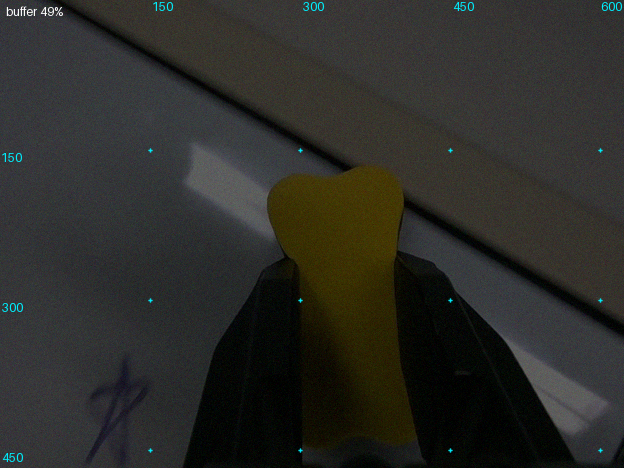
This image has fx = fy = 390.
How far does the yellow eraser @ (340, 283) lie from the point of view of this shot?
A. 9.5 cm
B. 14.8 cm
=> A.
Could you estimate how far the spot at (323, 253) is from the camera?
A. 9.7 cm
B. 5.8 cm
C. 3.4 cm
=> A.
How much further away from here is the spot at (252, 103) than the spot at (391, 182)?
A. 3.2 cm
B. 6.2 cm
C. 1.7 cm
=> A.
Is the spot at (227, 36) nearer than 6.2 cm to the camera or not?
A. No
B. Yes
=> A.
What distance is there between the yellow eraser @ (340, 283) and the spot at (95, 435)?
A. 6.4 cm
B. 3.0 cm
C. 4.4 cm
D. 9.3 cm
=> D.
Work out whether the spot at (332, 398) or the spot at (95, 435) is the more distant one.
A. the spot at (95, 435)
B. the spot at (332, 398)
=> A.
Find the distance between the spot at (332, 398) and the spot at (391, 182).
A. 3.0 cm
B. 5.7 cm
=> B.
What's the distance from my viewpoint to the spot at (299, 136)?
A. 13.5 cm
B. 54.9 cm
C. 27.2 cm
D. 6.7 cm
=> A.
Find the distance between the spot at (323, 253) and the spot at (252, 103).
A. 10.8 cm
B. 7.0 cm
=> B.
